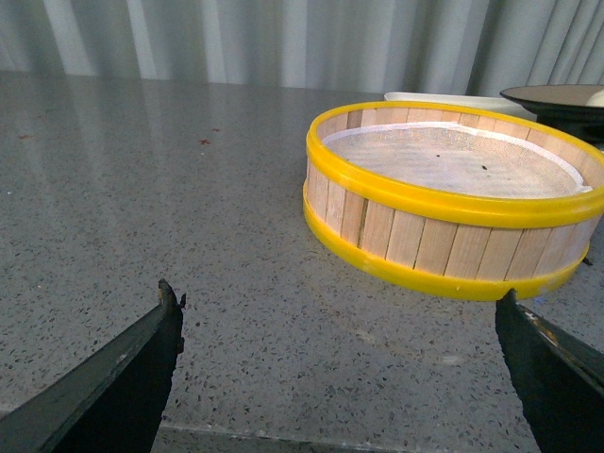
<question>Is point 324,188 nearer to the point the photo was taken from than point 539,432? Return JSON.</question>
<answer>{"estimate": false}</answer>
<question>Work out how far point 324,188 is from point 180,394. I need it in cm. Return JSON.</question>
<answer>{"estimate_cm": 14.8}</answer>
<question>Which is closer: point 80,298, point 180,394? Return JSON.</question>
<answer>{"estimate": "point 180,394"}</answer>
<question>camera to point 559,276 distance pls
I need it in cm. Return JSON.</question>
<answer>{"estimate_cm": 22.9}</answer>
